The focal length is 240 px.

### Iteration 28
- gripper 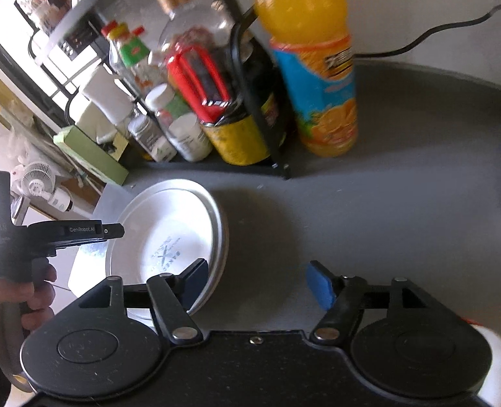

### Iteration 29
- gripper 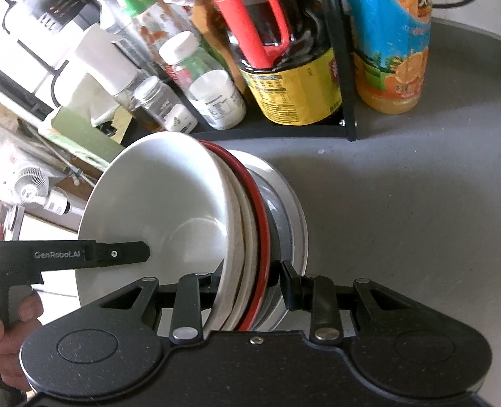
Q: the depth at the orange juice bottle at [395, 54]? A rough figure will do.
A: Approximately 15cm.
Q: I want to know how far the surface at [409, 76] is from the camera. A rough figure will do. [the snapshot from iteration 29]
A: Approximately 17cm.
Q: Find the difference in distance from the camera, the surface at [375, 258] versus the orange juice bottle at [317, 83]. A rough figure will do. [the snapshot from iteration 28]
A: Approximately 3cm.
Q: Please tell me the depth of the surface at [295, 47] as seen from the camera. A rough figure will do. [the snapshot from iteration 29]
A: Approximately 16cm.
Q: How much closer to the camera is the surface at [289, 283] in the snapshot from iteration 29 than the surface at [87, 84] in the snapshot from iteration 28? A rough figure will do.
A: 17cm.
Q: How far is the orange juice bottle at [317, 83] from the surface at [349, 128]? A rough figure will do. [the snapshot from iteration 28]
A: Approximately 9cm.
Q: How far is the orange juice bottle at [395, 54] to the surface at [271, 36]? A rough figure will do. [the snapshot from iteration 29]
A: Approximately 11cm.
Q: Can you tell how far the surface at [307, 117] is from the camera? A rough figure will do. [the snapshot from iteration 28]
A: Approximately 25cm.
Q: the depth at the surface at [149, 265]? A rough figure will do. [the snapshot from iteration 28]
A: Approximately 33cm.
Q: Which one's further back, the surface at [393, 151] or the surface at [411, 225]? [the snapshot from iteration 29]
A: The surface at [393, 151].
